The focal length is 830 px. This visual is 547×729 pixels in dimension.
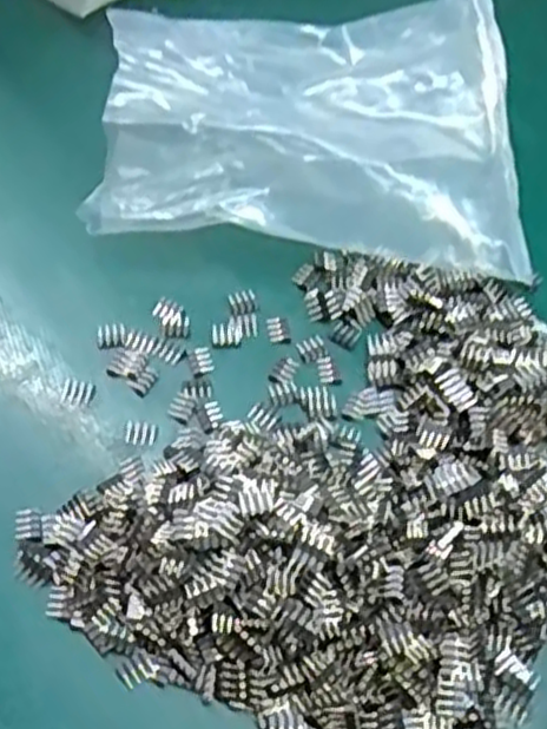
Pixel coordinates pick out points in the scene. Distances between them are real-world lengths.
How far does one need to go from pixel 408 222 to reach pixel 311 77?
7.6 centimetres

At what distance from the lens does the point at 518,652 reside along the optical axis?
0.768 feet

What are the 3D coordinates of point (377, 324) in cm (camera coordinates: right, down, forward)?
(3.6, -1.3, 29.3)

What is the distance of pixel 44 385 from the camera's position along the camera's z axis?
27.5cm

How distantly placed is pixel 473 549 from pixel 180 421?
0.327ft

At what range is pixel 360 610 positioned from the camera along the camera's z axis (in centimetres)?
22.6

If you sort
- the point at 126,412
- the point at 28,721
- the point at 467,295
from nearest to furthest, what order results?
the point at 28,721
the point at 126,412
the point at 467,295

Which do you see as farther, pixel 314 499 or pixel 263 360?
pixel 263 360

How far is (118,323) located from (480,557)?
142mm

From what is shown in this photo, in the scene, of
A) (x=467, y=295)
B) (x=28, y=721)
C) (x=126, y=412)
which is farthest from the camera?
(x=467, y=295)

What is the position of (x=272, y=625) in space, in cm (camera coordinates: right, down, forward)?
(0.0, 7.2, 22.2)

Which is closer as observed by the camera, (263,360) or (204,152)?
(263,360)

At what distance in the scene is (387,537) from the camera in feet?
0.792

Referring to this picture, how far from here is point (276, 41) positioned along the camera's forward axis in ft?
1.143

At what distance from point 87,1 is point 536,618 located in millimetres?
297

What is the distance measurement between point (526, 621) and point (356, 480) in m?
0.064

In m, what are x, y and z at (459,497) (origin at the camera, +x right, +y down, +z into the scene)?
(0.056, 0.040, 0.248)

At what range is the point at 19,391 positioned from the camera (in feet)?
0.893

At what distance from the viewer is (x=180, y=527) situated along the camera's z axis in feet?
0.756

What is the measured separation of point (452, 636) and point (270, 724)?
0.057m

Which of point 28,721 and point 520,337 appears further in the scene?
point 520,337

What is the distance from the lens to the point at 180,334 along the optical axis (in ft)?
0.943

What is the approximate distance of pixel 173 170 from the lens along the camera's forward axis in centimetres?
32.2
